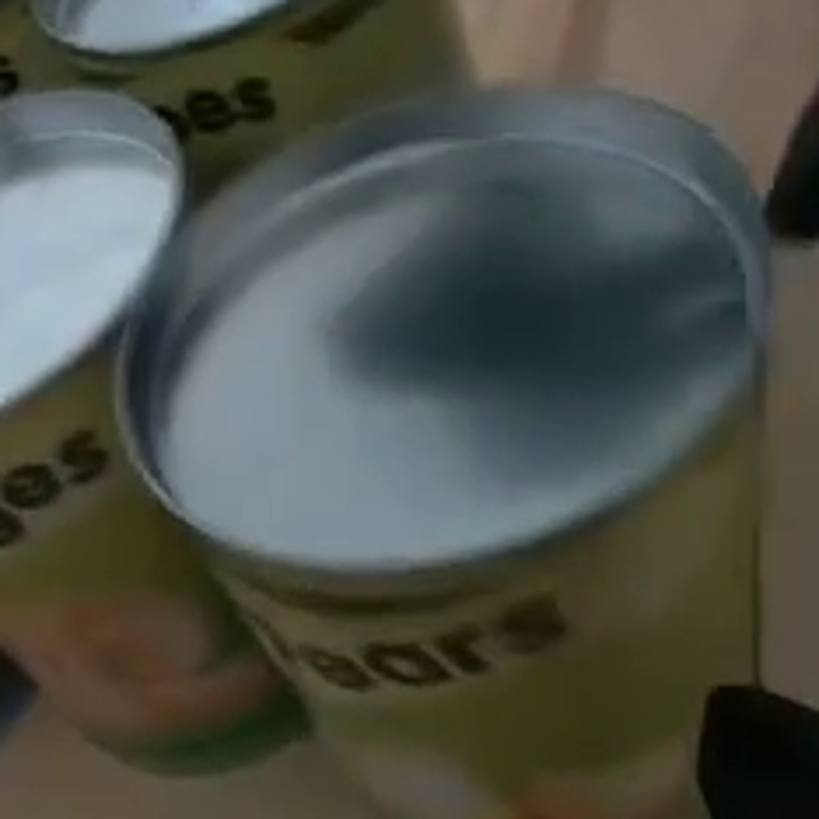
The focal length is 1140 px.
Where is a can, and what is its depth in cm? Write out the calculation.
Position in the image: (453, 509)
Endpoints: (162, 497), (757, 497)
Apparent span = 757 - 162 = 595 px
Actual span: about 6.0 cm
Distance from the camera = focal length * actual span / apparent span = 1140 * 6.0 / 595 = 11.5 cm
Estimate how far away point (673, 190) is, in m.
0.122
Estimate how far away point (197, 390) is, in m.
0.129
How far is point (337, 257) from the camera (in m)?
0.136
